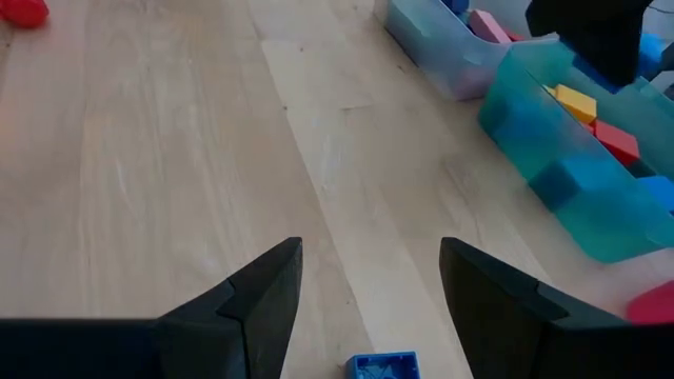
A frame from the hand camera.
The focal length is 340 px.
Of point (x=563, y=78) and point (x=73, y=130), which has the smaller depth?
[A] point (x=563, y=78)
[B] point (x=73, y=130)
B
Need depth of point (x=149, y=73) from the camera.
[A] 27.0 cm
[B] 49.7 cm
A
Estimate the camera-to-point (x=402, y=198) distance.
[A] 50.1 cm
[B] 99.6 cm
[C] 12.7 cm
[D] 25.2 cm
D
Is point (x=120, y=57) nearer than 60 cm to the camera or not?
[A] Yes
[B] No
A
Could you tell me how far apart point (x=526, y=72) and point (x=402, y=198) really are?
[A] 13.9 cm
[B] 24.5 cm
A
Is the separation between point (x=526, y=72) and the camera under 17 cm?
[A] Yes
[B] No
B
